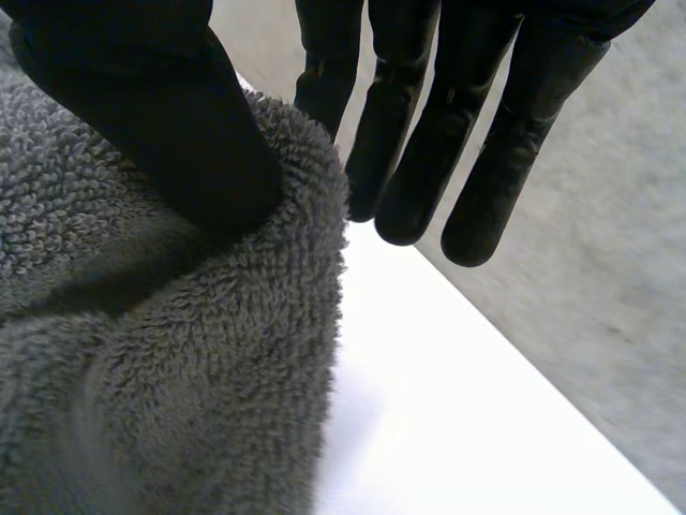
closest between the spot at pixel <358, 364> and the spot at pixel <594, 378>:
the spot at pixel <358, 364>
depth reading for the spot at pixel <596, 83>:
48 centimeters
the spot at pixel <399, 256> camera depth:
59 centimeters
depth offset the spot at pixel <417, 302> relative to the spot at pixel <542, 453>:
9 centimeters
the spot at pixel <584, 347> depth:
53 centimeters
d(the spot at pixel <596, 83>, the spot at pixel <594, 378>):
36 centimeters
